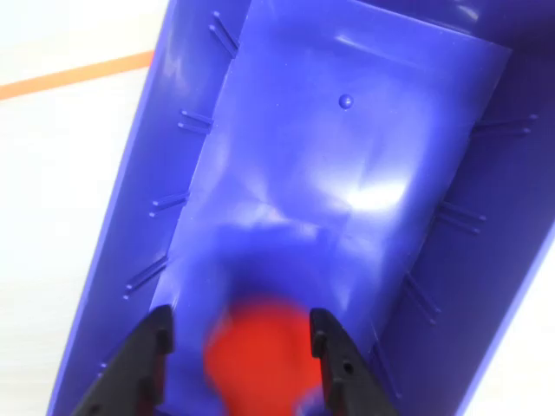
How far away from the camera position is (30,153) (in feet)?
0.547

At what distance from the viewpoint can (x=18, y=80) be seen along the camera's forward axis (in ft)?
0.531

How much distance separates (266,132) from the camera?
0.490 feet

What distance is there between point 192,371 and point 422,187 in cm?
14.7

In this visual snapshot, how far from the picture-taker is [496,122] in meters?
0.123

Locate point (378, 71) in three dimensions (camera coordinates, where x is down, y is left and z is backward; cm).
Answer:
(-7.3, -5.9, -14.2)

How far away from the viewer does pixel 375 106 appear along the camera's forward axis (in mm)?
144

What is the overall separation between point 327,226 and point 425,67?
8.6 centimetres

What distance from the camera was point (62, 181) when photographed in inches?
6.53

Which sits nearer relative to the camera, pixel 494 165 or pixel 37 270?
pixel 494 165

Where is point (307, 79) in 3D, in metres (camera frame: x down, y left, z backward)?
(-0.071, -0.026, -0.145)

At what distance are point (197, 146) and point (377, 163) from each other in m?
0.088

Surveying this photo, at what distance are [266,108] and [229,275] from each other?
0.085 m

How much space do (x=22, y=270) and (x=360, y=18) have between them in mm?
218

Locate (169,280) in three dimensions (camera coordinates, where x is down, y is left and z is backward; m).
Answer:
(0.028, 0.044, -0.157)

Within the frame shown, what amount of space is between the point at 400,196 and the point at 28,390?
229 mm

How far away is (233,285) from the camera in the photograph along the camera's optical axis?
0.506 ft

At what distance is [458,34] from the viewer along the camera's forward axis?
135mm

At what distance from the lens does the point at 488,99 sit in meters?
0.136
